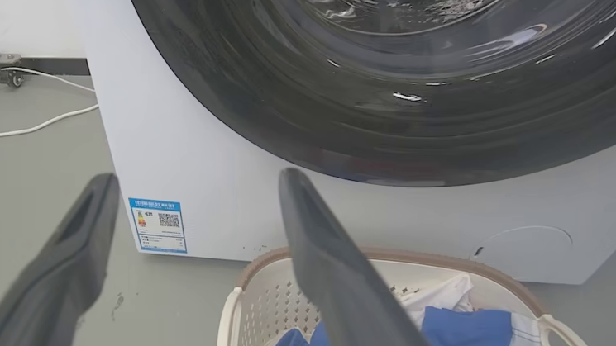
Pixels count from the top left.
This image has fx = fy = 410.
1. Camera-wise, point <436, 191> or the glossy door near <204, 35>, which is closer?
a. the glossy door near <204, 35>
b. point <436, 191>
a. the glossy door near <204, 35>
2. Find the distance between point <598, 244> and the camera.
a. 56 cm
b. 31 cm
a. 56 cm
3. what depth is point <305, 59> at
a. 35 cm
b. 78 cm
a. 35 cm
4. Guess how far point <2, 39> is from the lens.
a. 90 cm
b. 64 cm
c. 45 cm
a. 90 cm
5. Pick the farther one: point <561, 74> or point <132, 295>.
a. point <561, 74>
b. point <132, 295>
b. point <132, 295>
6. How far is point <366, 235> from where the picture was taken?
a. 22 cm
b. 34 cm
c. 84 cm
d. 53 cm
d. 53 cm
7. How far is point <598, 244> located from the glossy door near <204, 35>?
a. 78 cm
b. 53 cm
b. 53 cm
